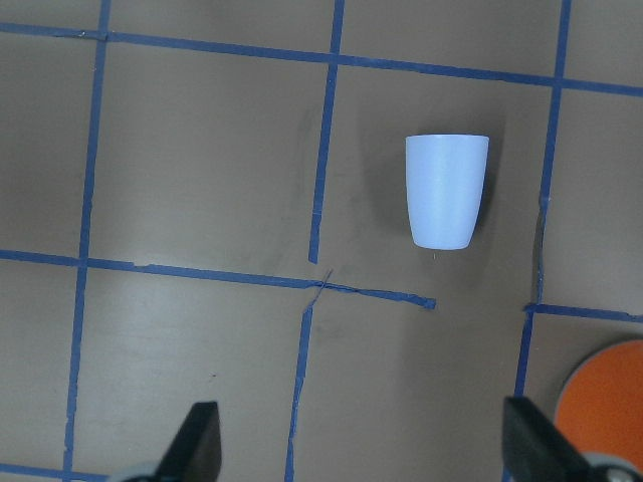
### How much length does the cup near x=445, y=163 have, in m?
0.105 meters.

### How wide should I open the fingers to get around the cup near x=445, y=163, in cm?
roughly 6.8 centimeters

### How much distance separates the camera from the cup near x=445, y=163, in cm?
Close to 42.2 centimeters.

